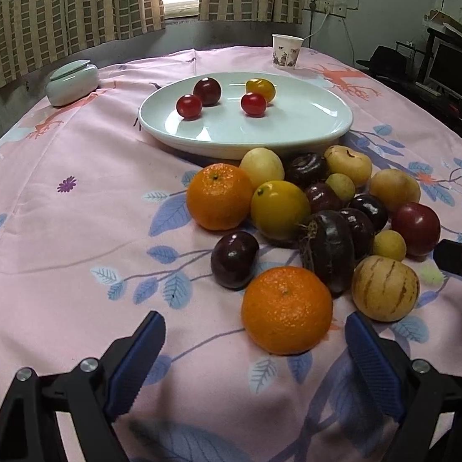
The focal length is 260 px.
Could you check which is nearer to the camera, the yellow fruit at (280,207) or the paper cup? the yellow fruit
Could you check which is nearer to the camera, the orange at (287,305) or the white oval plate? the orange
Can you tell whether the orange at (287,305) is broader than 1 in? yes
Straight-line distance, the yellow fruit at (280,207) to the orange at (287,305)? approximately 2.5 in
